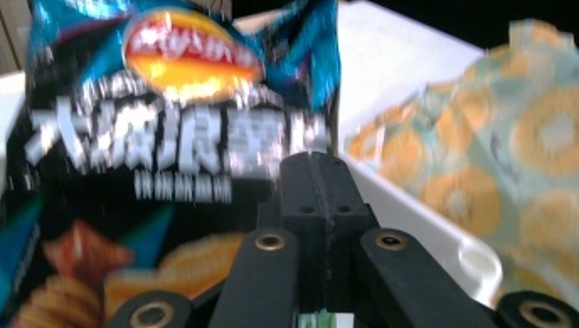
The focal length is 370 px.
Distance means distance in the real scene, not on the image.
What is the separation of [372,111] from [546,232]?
0.225 meters

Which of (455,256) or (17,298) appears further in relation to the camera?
(455,256)

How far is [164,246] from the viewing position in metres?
0.111

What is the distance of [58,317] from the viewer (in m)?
0.119

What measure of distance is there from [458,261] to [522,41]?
0.158m

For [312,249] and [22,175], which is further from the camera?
[22,175]

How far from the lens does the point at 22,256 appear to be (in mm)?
113

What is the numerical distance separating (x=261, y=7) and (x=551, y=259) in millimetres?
1541

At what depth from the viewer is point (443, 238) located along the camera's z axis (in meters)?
0.177

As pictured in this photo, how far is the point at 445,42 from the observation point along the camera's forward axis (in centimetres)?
58.7

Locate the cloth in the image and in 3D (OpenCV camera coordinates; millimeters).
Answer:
[539, 152], at (132, -6, 197)

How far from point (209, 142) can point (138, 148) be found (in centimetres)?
2.5

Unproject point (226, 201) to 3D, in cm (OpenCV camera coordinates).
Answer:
(-2.0, 1.2, 11.3)

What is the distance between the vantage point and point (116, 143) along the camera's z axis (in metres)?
0.112

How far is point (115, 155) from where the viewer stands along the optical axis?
0.383 ft

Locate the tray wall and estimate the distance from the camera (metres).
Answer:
[423,217], 0.180 metres

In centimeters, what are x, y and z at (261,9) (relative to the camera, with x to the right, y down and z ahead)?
(-12.0, -66.1, 153.9)

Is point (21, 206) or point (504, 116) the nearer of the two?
point (21, 206)

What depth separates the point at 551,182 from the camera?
0.189 meters
